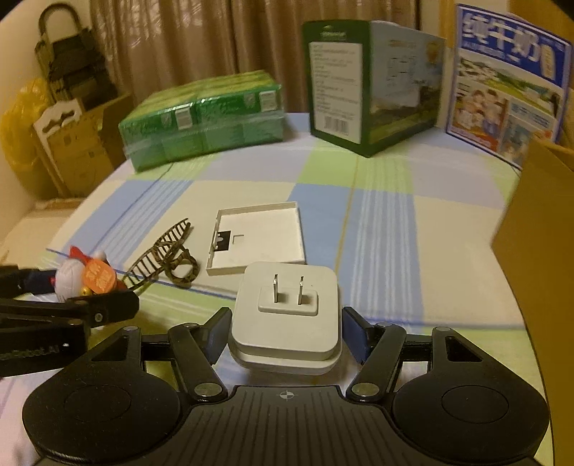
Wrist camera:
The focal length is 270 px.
Between the white plug adapter at 286,324 and the cardboard box at 373,75, the distance is 323 mm.
For the white plug adapter at 286,324, the width is 50 mm.
Along the camera's viewing axis, the cardboard box at 373,75 is 280 mm out.
From the viewpoint of this photo, the white plug adapter at 286,324 is 119 mm away.
